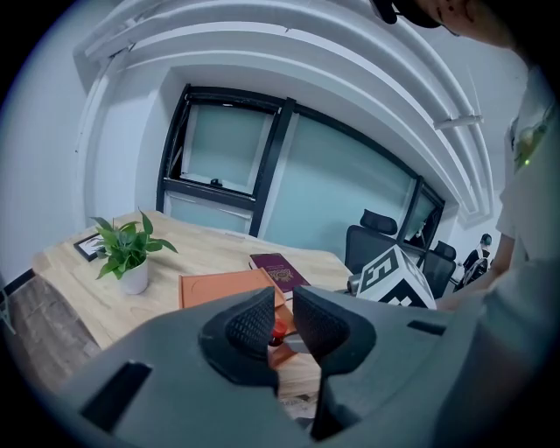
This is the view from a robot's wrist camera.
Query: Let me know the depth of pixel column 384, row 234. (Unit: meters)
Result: Close to 0.951m.
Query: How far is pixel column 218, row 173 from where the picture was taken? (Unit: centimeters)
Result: The depth is 111.7cm.
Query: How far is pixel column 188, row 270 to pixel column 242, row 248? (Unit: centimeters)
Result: Roughly 28.9cm.
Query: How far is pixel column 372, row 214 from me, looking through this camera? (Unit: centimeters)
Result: Close to 96.2cm.
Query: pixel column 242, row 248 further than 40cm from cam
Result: Yes
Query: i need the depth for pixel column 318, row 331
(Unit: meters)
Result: That's 0.075m.
